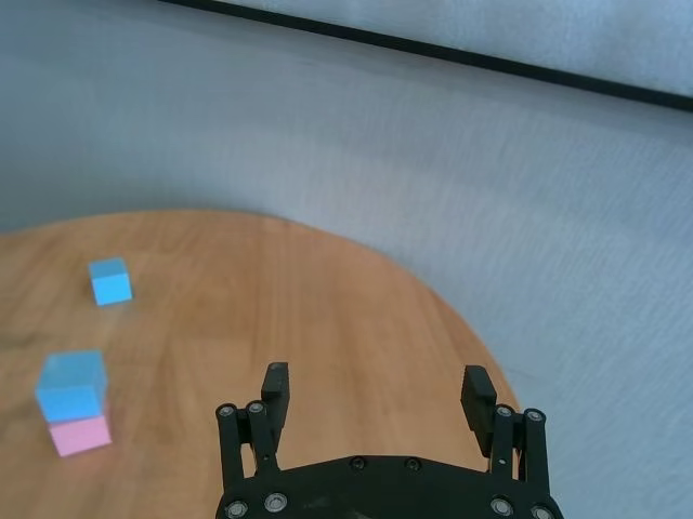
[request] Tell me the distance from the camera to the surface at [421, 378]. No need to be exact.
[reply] About 382 mm
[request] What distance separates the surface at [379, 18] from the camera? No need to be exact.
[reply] About 414 mm
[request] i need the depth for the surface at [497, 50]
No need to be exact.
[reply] About 389 mm
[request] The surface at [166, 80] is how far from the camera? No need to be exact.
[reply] About 563 mm
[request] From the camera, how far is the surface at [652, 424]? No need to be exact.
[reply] About 530 mm
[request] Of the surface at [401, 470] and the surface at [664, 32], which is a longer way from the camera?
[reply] The surface at [664, 32]
